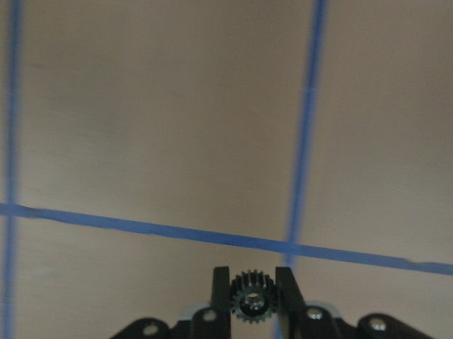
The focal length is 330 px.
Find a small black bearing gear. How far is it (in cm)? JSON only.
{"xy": [253, 296], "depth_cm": 13.4}
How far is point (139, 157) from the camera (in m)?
0.276
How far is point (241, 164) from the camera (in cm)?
27.9
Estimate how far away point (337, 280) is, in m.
0.295
